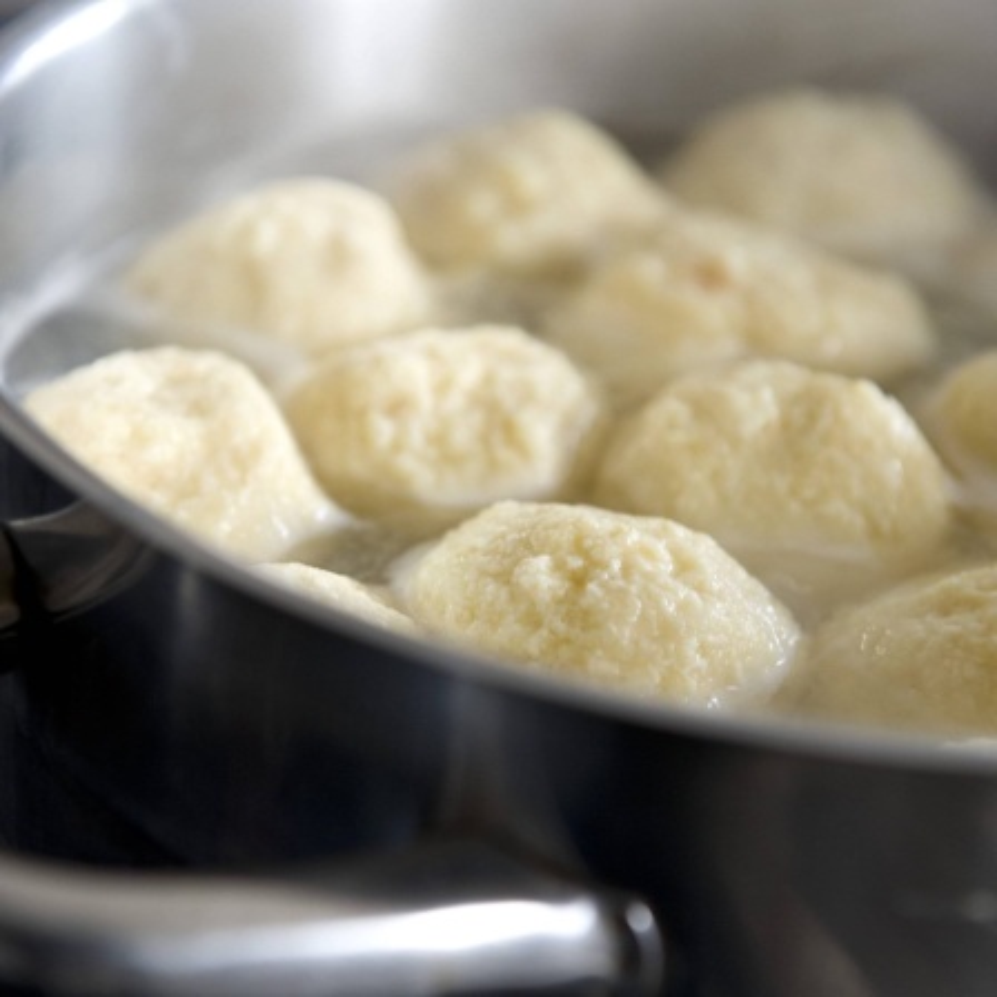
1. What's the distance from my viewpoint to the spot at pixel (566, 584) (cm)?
about 36 centimeters
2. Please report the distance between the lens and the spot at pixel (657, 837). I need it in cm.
about 31 centimeters
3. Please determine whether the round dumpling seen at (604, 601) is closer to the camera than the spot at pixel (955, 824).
no
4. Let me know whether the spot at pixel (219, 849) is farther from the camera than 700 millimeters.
no
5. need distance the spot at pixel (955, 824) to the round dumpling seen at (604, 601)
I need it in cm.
about 8 centimeters
